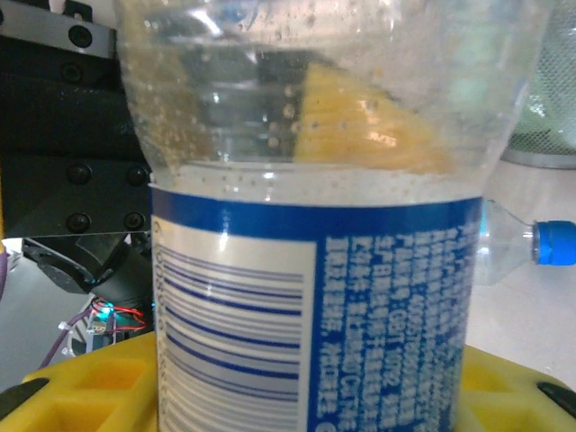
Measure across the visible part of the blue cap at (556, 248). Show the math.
Real size ~ 2.9 cm
Edge pixels: (556, 220), (556, 265)
Apparent size = 265 - 220 = 45 px
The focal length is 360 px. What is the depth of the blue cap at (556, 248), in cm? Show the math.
Distance from the camera = focal length * real size / apparent size = 360 * 2.9 / 45 = 23.2 cm
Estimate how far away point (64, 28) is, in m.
0.09
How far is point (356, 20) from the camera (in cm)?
5.0
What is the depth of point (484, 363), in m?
0.07
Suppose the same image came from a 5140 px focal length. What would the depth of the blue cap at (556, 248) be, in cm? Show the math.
Distance from the camera = focal length * real size / apparent size = 5140 * 2.9 / 45 = 331.2 cm
